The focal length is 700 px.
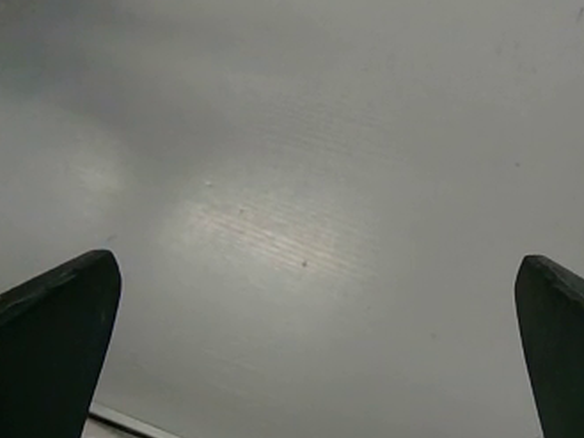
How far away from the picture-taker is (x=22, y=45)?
0.565 metres

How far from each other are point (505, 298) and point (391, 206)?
9.8 centimetres

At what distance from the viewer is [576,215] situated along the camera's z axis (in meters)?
0.452

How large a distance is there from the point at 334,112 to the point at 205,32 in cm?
12.2

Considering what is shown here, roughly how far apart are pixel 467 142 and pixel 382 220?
0.081m

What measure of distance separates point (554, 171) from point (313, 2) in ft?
0.712

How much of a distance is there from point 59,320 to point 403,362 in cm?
36.2

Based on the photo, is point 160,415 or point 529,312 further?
point 160,415

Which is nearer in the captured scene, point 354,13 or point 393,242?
point 393,242

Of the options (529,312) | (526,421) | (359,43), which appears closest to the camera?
(529,312)

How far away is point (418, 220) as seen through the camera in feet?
1.556

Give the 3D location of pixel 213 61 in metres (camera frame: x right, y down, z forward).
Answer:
(-0.059, -0.120, 0.528)

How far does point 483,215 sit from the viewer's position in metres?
0.465

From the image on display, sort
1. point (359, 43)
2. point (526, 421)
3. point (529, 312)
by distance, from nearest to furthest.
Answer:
1. point (529, 312)
2. point (526, 421)
3. point (359, 43)

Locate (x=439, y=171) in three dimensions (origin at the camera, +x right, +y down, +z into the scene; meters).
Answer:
(0.103, -0.033, 0.477)

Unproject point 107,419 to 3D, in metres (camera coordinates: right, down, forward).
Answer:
(-0.126, 0.137, 0.494)

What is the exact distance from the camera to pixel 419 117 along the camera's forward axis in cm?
48.7

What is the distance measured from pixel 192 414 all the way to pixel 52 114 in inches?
9.92

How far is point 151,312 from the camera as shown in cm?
50.2

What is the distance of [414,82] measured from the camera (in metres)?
0.492

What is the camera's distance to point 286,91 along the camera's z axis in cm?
51.1

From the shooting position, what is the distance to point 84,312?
5.35 inches

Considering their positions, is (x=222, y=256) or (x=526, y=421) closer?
(x=526, y=421)
